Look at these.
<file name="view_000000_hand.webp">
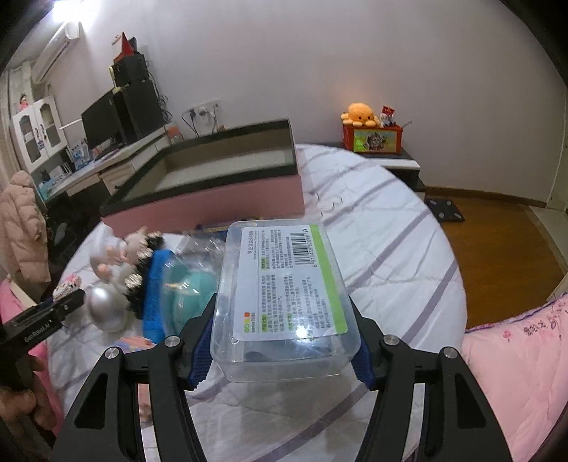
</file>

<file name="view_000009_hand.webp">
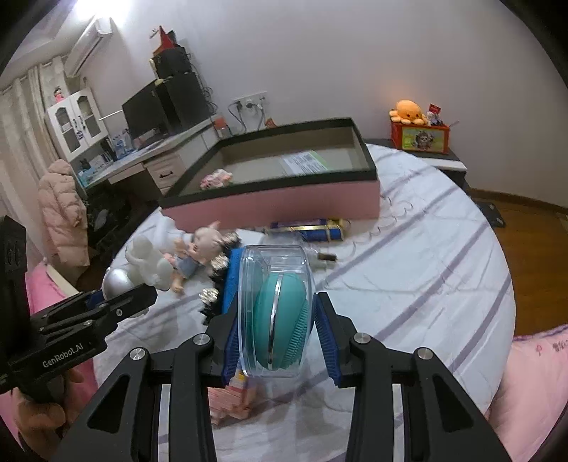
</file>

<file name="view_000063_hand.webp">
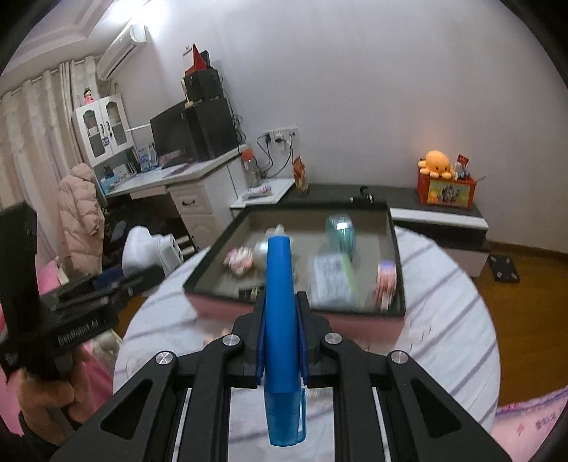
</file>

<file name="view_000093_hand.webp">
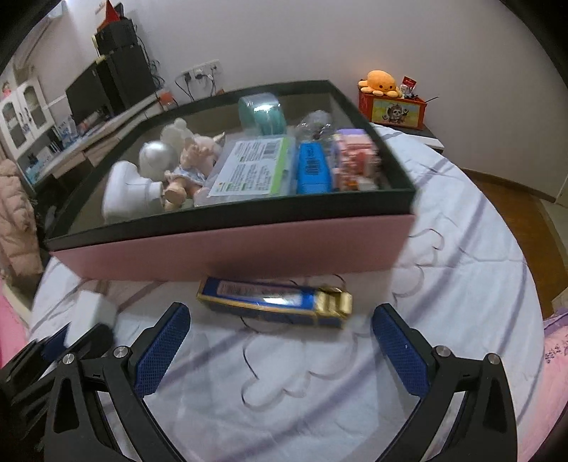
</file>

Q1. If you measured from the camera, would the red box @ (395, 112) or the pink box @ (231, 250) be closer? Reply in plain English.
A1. The pink box is in front.

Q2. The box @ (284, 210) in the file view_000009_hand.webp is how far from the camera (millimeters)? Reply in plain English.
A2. I'd say 242 mm.

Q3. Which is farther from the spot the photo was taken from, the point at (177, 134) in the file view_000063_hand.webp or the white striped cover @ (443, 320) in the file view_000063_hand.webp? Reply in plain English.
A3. The point at (177, 134) in the file view_000063_hand.webp is the more distant one.

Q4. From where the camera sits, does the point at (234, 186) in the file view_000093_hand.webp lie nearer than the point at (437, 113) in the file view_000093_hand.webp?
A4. Yes.

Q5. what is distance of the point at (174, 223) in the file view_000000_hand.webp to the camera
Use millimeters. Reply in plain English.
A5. 247 mm.

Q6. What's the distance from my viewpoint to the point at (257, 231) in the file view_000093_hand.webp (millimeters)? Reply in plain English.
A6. It's 95 mm away.

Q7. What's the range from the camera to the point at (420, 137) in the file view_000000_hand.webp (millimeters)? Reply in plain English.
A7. Somewhere near 1132 mm.

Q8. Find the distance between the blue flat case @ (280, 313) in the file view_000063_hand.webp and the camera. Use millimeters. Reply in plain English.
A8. Depth: 94 mm.

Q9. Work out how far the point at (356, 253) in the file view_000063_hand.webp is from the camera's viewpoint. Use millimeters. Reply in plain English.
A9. The camera is 345 mm from the point at (356, 253) in the file view_000063_hand.webp.

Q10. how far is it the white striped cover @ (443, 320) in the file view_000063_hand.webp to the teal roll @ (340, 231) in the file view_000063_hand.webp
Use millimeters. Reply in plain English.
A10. I'd say 200 mm.

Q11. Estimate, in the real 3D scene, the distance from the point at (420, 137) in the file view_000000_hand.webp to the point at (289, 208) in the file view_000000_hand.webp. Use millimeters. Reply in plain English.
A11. About 1465 mm, straight-line.

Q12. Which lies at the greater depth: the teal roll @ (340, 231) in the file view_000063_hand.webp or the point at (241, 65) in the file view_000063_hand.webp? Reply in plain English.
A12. The point at (241, 65) in the file view_000063_hand.webp is further away.

